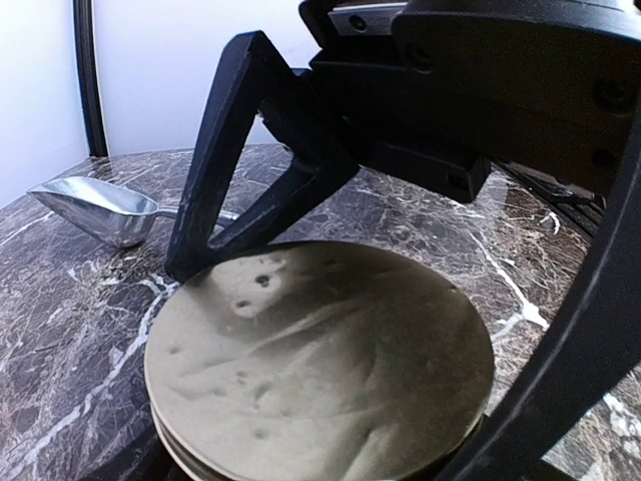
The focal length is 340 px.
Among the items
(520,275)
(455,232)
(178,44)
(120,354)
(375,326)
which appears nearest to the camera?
(375,326)

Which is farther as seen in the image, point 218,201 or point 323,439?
point 218,201

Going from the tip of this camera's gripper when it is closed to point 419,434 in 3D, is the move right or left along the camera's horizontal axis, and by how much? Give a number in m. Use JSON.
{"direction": "right", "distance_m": 0.018}

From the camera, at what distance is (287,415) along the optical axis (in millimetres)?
60

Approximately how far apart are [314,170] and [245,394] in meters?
0.080

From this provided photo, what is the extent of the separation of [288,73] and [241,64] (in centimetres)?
1.5

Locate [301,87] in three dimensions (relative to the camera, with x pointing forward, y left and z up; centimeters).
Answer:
(9.8, 0.3, 4.7)

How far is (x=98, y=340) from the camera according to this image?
157mm

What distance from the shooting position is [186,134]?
2.038 feet

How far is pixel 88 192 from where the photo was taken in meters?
0.223

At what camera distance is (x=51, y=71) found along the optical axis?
453 mm

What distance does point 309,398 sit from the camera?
6.3 cm

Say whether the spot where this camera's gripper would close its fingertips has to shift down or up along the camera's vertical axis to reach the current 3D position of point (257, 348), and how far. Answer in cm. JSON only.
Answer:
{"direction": "up", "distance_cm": 3.1}

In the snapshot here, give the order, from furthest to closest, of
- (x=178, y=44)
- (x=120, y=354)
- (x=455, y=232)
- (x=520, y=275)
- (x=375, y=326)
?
(x=178, y=44), (x=455, y=232), (x=520, y=275), (x=120, y=354), (x=375, y=326)

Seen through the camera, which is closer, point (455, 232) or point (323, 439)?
point (323, 439)

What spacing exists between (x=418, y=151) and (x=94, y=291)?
211 millimetres

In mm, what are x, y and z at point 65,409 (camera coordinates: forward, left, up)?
(115, 112, -76)

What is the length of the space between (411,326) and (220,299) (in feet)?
0.158

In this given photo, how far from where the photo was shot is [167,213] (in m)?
0.247

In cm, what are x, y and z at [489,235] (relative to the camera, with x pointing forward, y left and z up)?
(25.0, -14.2, 0.5)

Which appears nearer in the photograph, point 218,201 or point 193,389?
point 193,389

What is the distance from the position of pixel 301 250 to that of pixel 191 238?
0.108 feet

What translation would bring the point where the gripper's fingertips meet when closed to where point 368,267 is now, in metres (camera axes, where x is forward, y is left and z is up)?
(0.005, -0.014, 0.047)

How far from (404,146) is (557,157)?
0.159 ft

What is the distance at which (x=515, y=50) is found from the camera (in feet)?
0.151

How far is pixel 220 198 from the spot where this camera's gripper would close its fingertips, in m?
0.072

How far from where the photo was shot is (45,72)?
438mm
